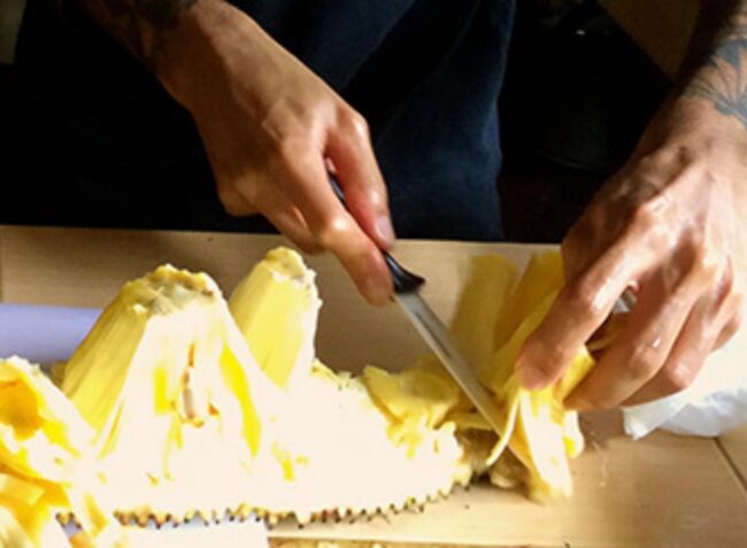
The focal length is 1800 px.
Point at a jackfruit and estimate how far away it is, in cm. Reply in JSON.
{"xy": [241, 404], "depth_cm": 84.4}
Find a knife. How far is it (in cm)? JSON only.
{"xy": [436, 333], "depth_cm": 90.0}
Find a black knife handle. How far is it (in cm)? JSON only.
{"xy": [392, 264], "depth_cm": 90.1}
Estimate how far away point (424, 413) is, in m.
0.90
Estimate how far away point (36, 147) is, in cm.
116.5
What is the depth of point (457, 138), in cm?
117.8
